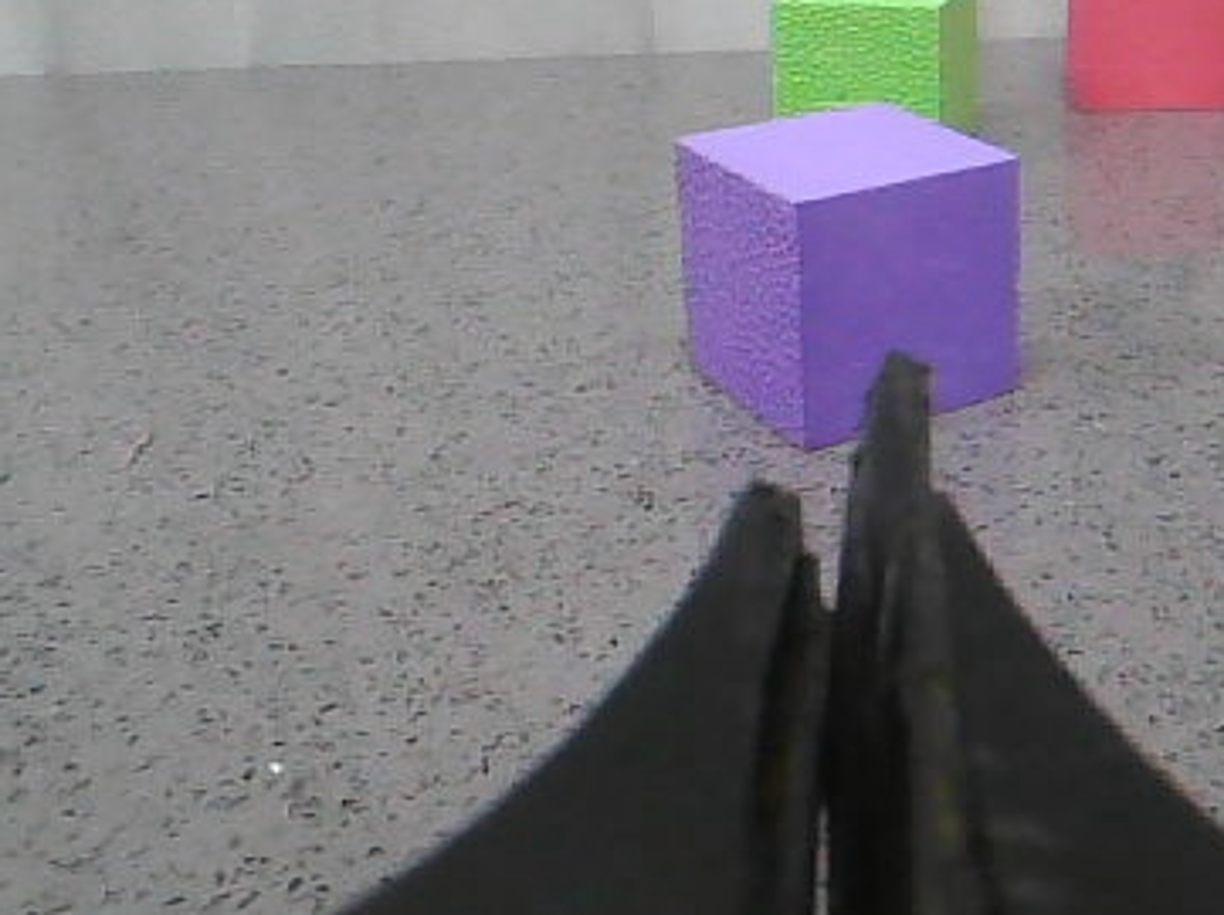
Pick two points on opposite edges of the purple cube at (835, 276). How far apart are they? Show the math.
True size ~ 8.2 cm
Edges: (685, 286), (1020, 264)
Size in pixels = sqrt((1020 - 685)**2 + (286 - 264)**2) = 336 px
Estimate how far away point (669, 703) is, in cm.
8.4
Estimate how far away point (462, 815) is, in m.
0.258
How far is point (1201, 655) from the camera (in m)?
0.293
